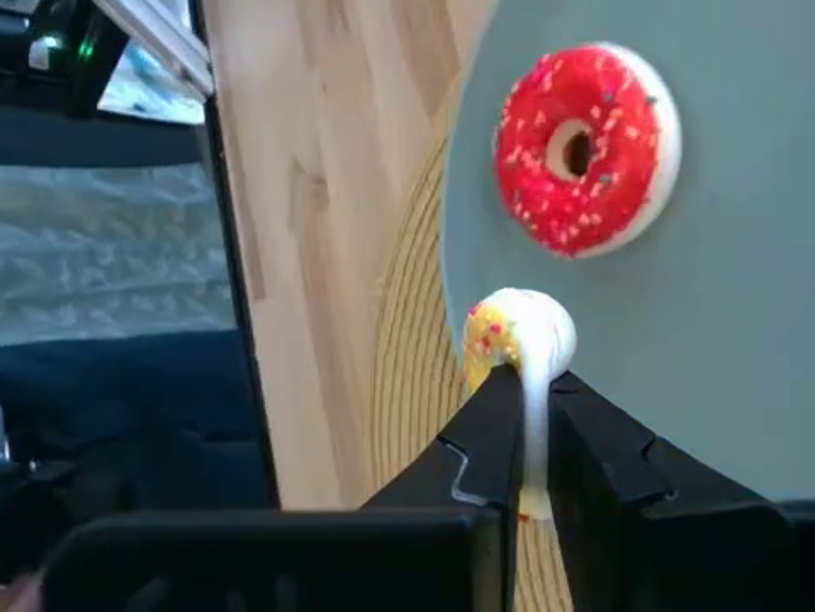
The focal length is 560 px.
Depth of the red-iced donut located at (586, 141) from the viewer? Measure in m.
about 0.134 meters
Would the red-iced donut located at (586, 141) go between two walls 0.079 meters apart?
yes
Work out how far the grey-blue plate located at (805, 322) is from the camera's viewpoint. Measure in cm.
about 11.1 centimeters
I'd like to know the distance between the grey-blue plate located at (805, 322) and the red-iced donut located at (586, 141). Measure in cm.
about 6.3 centimeters
